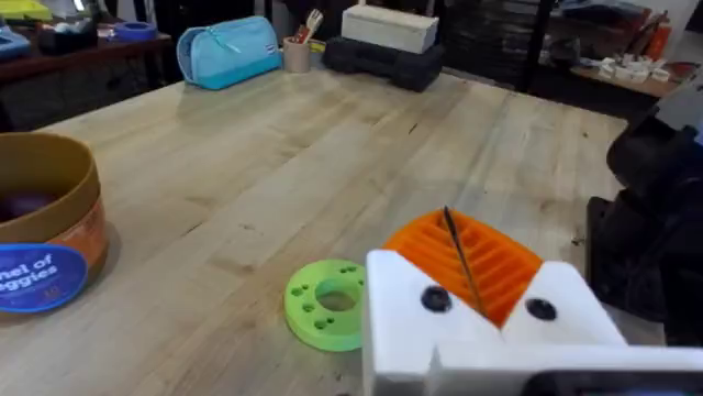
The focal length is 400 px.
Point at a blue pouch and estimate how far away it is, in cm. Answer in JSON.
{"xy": [225, 51], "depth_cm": 73.7}
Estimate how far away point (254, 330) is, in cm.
32.7
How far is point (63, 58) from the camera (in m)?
1.084
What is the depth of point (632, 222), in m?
0.409
